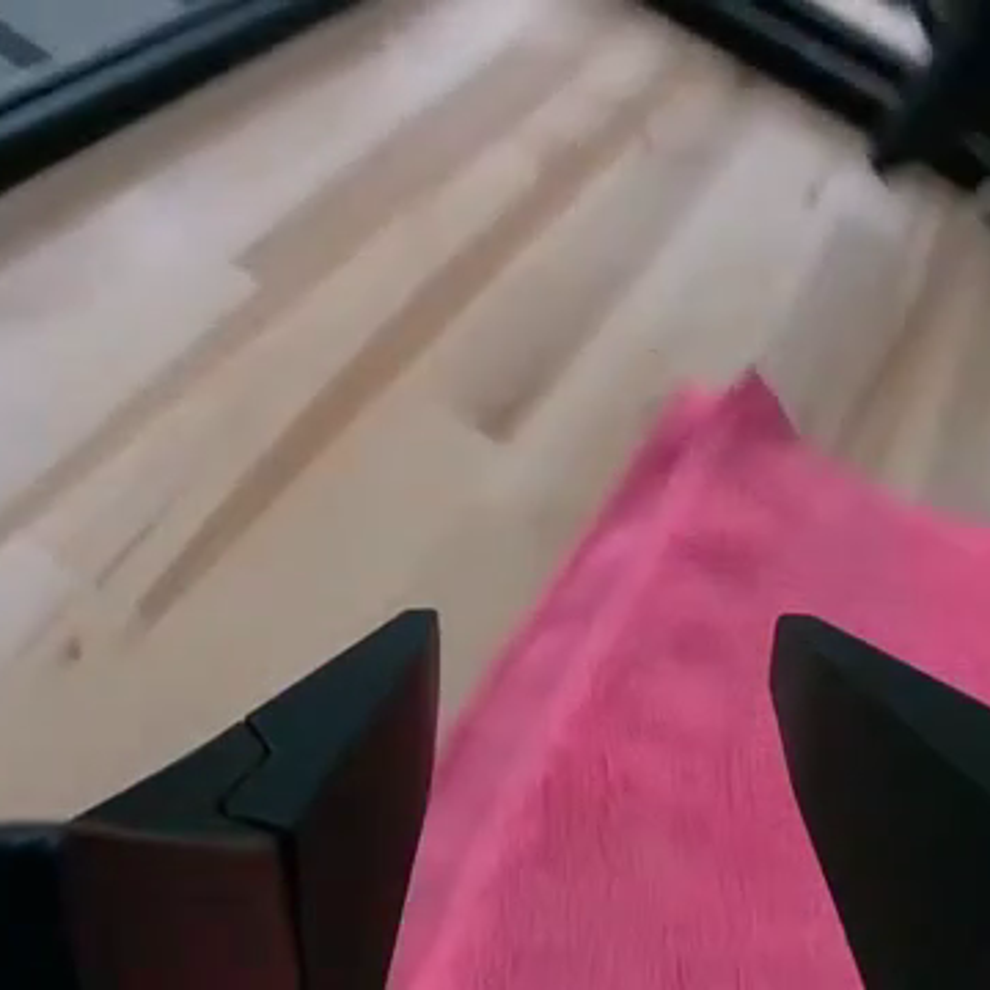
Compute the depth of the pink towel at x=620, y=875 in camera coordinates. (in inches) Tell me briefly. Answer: Approximately 8.5 inches.
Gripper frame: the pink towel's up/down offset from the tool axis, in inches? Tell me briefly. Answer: Roughly 4.1 inches down.
